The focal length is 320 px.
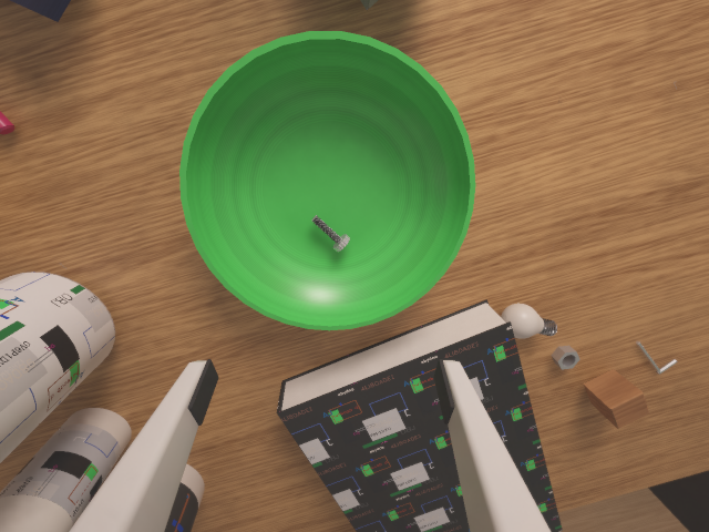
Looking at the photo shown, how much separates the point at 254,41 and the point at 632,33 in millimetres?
211

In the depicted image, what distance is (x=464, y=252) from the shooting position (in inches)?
8.71

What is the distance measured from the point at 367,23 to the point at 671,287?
0.948ft

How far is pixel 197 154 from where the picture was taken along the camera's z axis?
0.515ft

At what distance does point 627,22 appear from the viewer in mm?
180

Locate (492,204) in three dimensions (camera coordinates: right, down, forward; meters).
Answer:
(0.090, -0.040, 0.211)

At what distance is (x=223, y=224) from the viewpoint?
180 millimetres

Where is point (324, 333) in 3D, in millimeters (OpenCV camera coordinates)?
(-22, 49, 234)

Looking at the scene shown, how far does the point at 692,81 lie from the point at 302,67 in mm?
234

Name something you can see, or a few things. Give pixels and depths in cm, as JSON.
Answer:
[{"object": "block", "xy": [616, 398], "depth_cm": 25.2}, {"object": "bulb", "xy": [527, 321], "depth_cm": 21.8}, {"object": "bottle", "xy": [64, 473], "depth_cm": 19.6}, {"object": "nut", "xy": [567, 358], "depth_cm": 26.1}, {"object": "bowl", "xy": [334, 164], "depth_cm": 18.9}, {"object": "hex key", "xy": [653, 362], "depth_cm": 27.1}]

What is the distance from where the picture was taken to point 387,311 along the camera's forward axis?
19.3 centimetres

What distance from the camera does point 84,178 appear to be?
0.600 feet

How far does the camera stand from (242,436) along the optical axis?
0.261m

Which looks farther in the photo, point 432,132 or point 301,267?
point 301,267

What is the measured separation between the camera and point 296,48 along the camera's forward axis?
143 mm

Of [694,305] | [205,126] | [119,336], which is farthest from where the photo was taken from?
[694,305]

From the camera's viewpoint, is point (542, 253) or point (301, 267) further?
point (542, 253)

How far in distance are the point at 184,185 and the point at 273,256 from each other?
63 mm
